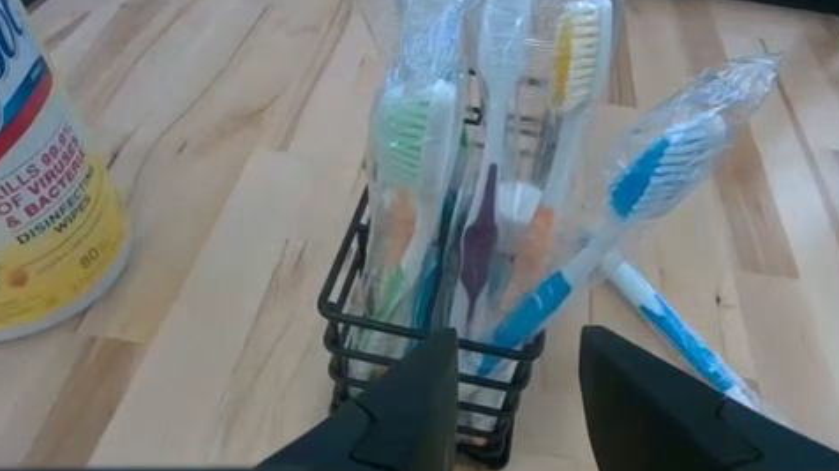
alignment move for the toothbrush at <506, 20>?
Left by 0.001 meters, up by 0.061 meters.
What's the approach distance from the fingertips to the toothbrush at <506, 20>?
0.063 meters.
